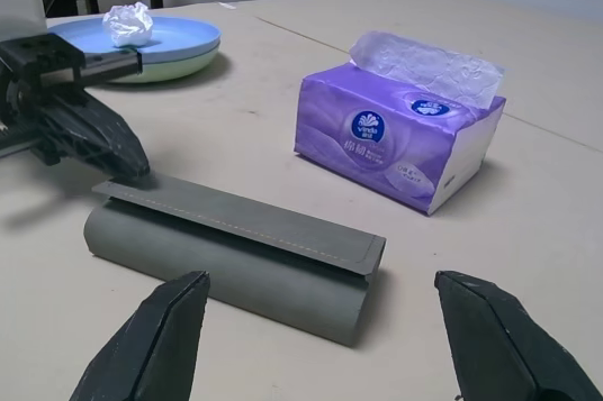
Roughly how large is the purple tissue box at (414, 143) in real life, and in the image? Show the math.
Actual size ≈ 14.0 cm
Edges: (297, 117), (482, 159)
Apparent size = sqrt((482 - 297)^2 + (159 - 117)^2) = 190 px
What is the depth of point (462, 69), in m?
0.29
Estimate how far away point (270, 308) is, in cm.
21.6
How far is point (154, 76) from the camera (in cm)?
44.1
